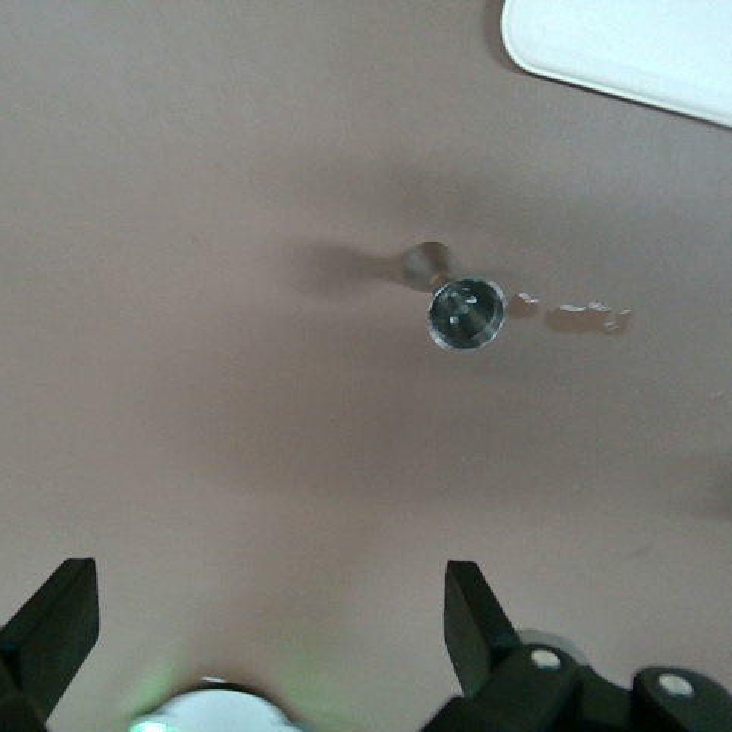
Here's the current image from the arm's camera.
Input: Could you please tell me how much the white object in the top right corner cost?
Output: Sorry, I can't tell from a photo.
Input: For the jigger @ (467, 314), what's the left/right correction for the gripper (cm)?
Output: 10.7 cm to the right
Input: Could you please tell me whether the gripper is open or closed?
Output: It's open.
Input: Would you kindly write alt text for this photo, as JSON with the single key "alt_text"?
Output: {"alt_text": "A wrist-camera view of a small shiny metal cup beside a little spilled liquid on a plain pale surface, with black gripper fingers at the bottom edge."}
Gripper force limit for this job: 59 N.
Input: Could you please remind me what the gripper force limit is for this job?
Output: The gripper force limit for this job is 59 N.
